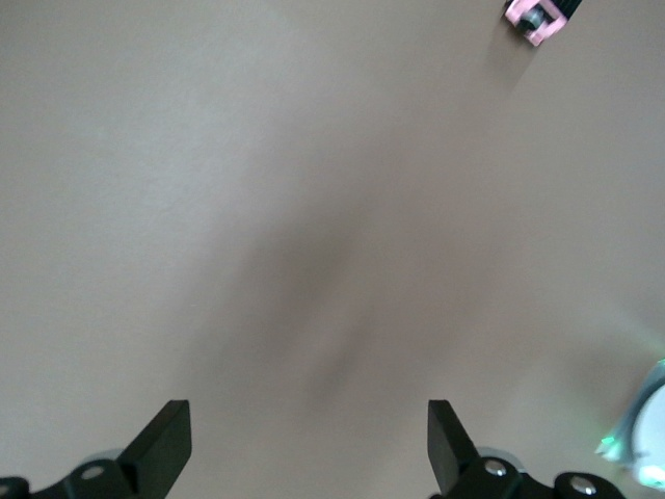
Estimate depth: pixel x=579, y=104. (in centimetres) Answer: 45.3 cm.
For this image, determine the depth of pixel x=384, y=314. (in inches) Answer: 17.0 in.
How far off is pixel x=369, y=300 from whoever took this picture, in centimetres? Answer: 42.5 cm.
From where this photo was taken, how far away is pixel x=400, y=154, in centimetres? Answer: 40.9 cm.
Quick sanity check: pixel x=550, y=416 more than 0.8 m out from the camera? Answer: Nope.
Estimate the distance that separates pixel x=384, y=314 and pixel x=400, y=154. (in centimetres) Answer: 16.8 cm.
